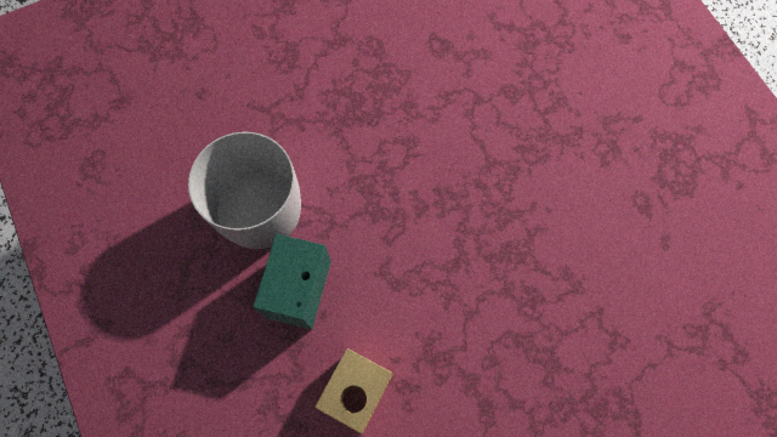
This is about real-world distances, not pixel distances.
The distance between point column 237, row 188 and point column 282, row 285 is 15.2 centimetres.
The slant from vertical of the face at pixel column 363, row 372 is 90°.
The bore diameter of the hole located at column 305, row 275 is 0.9 centimetres.
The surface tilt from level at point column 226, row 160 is 87°.
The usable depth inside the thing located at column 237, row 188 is 8.4 centimetres.
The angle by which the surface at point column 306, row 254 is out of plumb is 90°.
